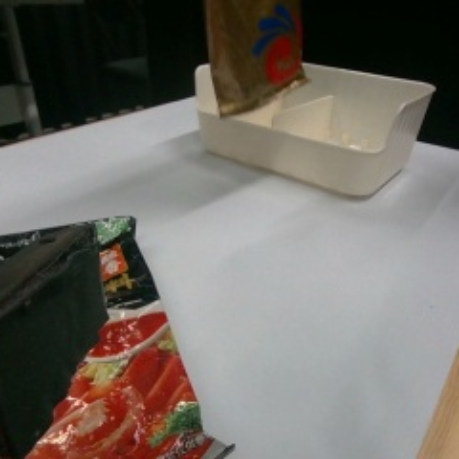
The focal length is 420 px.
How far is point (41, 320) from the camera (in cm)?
6.9
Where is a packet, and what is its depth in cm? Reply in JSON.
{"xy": [127, 415], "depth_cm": 16.7}
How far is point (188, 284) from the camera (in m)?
0.282
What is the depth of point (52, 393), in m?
0.072
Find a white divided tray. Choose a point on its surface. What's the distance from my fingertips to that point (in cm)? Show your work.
Where the fingertips would meet: pixel (293, 258), depth ≈ 11.4 cm
White divided tray: pixel (333, 150), depth ≈ 38.3 cm
Ahead = object depth - fingertip depth = 38.3 - 11.4 = 26.9 cm
Right of the fingertips ≈ 6.0 cm
Down from the fingertips ≈ -8.2 cm
Total distance = √(ahead² + right² + down²) = √(26.9² + 6.0² + (-8.2)²) = 28.8 cm
